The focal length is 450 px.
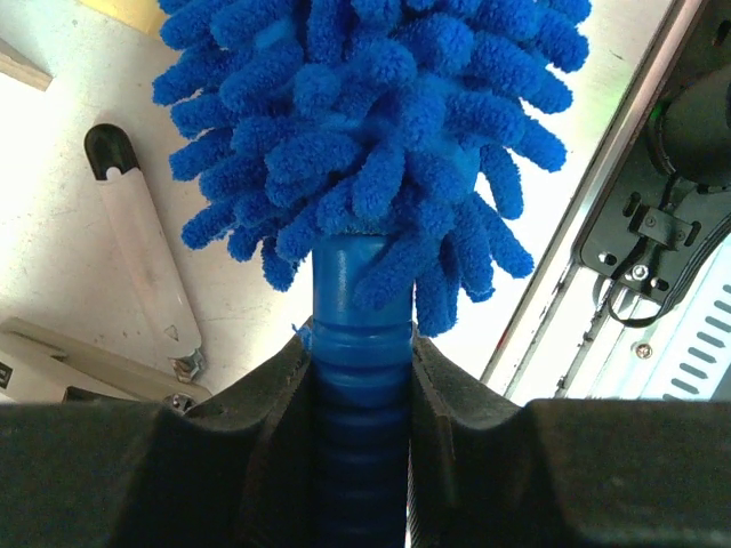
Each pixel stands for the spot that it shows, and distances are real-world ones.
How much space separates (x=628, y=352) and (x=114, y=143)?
0.343 m

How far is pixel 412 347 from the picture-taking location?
11.2cm

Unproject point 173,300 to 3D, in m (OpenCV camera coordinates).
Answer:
(-0.120, 0.017, 0.279)

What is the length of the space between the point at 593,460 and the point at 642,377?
29.8 centimetres

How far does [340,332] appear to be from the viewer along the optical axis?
4.17 inches

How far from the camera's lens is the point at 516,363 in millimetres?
286

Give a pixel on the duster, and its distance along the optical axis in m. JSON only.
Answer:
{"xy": [366, 137], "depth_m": 0.092}

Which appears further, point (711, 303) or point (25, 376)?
point (711, 303)

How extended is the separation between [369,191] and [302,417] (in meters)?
0.046

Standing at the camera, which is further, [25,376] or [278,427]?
[25,376]

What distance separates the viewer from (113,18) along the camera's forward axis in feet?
0.923

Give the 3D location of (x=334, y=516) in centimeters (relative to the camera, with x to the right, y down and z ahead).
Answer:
(-0.8, 5.8, 10.7)

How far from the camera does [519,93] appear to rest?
0.090 m

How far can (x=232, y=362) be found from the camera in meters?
0.292

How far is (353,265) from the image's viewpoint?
0.333 feet

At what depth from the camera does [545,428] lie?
3.9cm

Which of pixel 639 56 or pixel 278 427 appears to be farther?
pixel 639 56

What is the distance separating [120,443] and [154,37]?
1.036 ft
